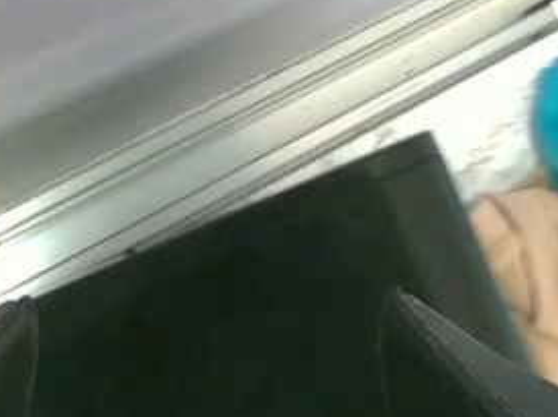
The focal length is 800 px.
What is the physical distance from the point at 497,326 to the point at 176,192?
0.223 metres

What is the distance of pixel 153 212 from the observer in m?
0.415

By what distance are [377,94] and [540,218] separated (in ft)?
0.353

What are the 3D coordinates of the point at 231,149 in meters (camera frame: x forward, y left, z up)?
(0.430, 0.026, 0.032)

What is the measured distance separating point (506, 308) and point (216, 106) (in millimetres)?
236

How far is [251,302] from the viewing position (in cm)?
21.5

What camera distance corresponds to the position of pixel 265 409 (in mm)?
214

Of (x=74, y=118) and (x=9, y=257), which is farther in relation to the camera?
(x=9, y=257)

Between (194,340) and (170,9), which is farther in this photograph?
(170,9)

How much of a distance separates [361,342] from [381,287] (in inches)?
0.65

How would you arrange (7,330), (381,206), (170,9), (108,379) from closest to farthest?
(7,330) < (108,379) < (381,206) < (170,9)

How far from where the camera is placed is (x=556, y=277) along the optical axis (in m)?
0.391

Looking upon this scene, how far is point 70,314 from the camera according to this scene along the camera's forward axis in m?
0.202

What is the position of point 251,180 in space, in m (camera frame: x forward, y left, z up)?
(0.412, 0.015, 0.015)

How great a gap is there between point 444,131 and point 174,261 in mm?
264

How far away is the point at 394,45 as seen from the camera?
462mm

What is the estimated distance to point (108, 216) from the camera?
0.418 m

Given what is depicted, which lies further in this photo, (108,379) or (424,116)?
(424,116)

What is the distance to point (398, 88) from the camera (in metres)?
0.446

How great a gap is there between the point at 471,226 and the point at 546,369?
0.177 m

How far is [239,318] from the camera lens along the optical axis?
214 mm

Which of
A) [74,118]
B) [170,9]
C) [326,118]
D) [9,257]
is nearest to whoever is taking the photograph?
[170,9]

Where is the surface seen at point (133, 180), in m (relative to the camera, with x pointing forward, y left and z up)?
(0.423, 0.078, 0.015)
